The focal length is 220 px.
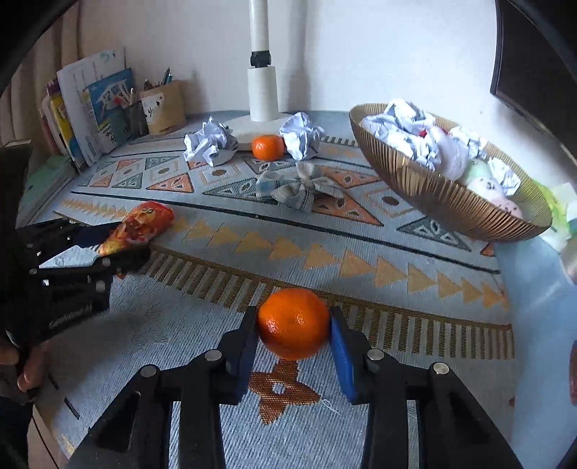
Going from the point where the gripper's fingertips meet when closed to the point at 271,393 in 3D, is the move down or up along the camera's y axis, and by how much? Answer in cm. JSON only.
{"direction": "down", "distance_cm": 4.1}

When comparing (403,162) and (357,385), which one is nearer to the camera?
(357,385)

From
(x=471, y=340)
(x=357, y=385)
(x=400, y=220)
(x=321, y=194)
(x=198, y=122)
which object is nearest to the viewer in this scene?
(x=357, y=385)

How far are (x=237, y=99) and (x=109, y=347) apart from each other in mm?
477

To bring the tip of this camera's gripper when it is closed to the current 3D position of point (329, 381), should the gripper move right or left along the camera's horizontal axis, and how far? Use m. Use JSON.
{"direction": "right", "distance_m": 0.021}

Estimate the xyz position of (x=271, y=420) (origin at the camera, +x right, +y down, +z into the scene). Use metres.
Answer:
(-0.010, 0.090, 0.095)

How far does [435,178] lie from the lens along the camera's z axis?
12.1cm

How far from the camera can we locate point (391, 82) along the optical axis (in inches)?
10.69

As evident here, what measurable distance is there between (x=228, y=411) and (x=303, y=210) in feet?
0.541

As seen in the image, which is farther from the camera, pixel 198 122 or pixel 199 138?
pixel 198 122

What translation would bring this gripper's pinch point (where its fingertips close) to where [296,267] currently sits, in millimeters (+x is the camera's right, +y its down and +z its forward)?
(3, -26, 31)

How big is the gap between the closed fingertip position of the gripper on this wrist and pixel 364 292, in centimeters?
5.3

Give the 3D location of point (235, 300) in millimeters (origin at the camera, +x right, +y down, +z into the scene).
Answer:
(-36, 31, 143)

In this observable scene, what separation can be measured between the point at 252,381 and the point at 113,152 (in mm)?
598

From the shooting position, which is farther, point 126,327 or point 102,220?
point 102,220

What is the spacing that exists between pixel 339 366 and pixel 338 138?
0.331 meters

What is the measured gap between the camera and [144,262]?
0.162 meters

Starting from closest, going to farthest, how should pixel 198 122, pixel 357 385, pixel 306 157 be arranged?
1. pixel 357 385
2. pixel 306 157
3. pixel 198 122

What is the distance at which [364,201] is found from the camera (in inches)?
8.24

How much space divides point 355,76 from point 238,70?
0.748ft

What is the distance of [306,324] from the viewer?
10.1 cm

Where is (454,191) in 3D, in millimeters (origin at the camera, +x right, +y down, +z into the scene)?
(111, -42, 116)

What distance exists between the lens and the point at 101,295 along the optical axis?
9.6 cm

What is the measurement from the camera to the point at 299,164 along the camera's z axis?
0.229m

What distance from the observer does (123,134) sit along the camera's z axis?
0.407 metres

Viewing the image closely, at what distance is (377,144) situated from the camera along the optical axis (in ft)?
0.495

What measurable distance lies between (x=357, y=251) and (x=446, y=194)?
8.2cm
